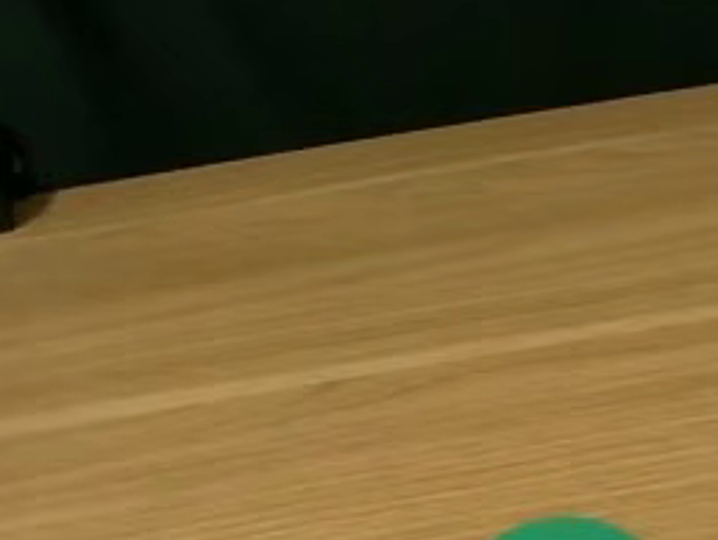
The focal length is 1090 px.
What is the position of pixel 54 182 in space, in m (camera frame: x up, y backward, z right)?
(0.057, -0.780, -0.207)

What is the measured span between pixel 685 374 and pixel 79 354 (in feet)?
0.825

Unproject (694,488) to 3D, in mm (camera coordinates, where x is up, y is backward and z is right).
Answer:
(-68, -323, 104)

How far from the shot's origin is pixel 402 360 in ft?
1.371

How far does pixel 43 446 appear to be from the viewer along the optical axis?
413 mm

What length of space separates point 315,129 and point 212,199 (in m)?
0.172

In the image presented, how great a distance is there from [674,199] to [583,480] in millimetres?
202

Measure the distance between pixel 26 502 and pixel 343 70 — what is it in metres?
0.413

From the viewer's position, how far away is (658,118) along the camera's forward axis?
57.7 centimetres

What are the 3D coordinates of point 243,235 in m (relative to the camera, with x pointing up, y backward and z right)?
(0.015, -0.544, -0.055)

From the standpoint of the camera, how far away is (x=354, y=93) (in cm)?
73.0

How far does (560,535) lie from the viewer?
288 mm

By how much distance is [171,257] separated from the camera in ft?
1.758

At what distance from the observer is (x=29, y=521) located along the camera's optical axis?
1.226ft

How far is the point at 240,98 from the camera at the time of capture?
2.434 feet

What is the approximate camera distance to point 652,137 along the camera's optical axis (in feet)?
1.827
